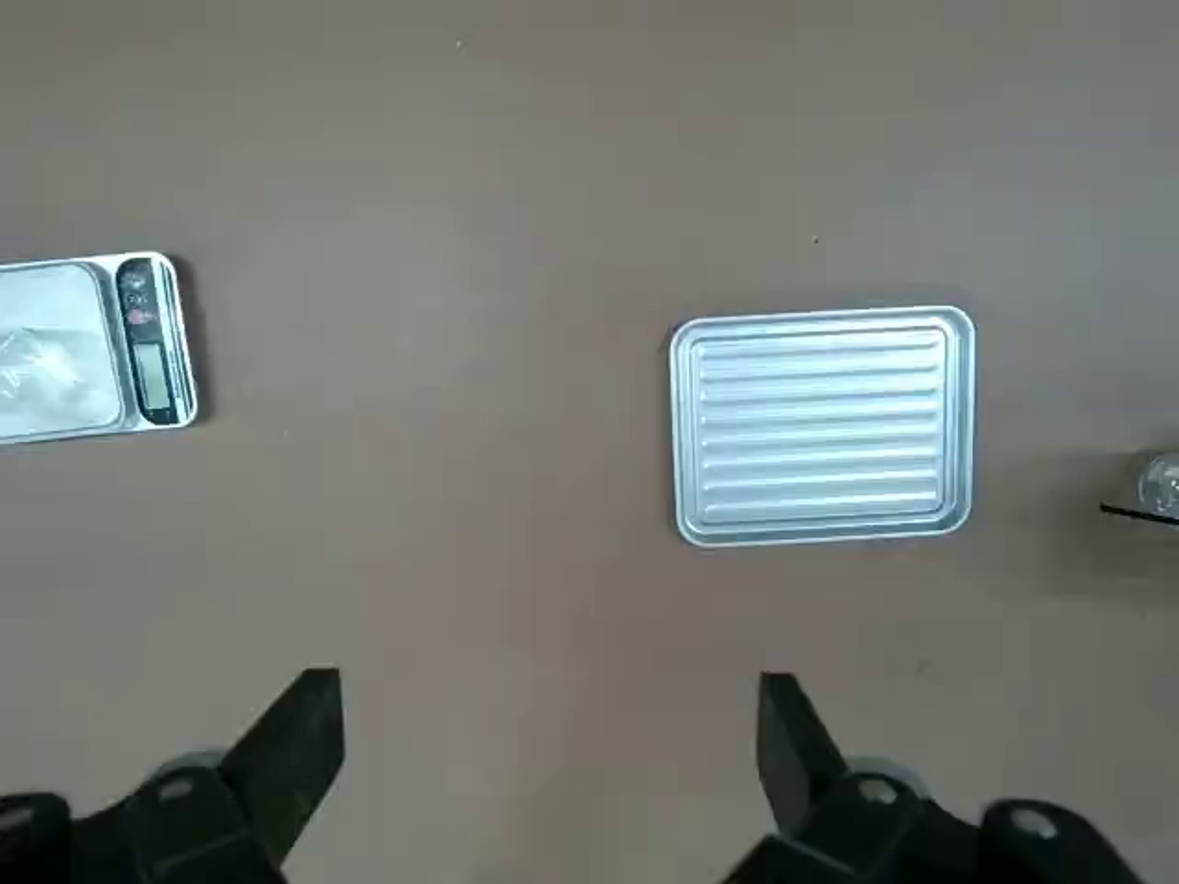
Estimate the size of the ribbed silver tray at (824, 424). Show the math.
Real size: about 26.0 cm
Opposite edges: (672, 433), (974, 419)
Apparent size = sqrt((974 - 672)^2 + (433 - 419)^2) = 302 px
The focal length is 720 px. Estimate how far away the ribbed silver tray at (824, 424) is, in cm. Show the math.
Distance = focal length * real size / apparent size = 720 * 26.0 / 302 = 62.0 cm
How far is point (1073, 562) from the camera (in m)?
0.639
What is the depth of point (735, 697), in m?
0.661
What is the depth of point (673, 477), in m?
0.632
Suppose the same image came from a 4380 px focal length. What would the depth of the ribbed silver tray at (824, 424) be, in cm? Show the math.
Distance = focal length * real size / apparent size = 4380 * 26.0 / 302 = 377.1 cm
